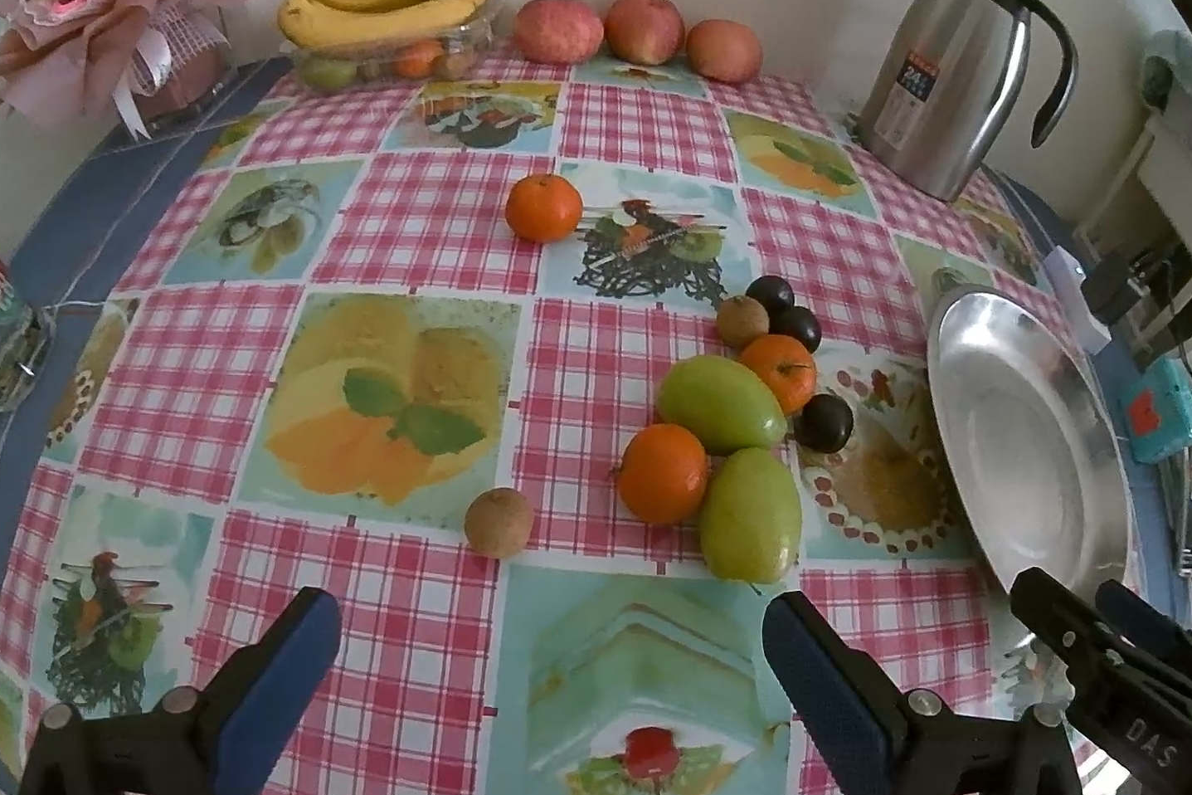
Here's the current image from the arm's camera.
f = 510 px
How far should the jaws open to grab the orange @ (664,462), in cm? 3.1
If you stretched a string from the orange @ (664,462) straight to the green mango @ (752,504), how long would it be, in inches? 1.3
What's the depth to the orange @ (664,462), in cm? 17.2
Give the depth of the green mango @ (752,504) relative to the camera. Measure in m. 0.163
